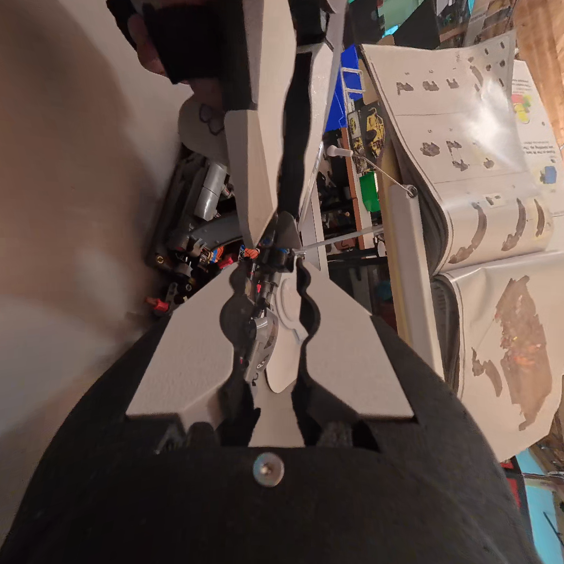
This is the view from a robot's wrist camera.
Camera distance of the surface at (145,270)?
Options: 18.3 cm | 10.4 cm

18.3 cm

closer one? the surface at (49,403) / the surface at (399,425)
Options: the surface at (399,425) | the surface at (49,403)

the surface at (399,425)

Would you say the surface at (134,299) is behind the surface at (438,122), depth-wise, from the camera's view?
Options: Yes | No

No

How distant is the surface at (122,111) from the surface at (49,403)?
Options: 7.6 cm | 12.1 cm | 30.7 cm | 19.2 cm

19.2 cm

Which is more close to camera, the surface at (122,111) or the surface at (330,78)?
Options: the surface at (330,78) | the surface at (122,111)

the surface at (330,78)

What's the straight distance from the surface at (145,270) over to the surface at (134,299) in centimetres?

2.3 cm.

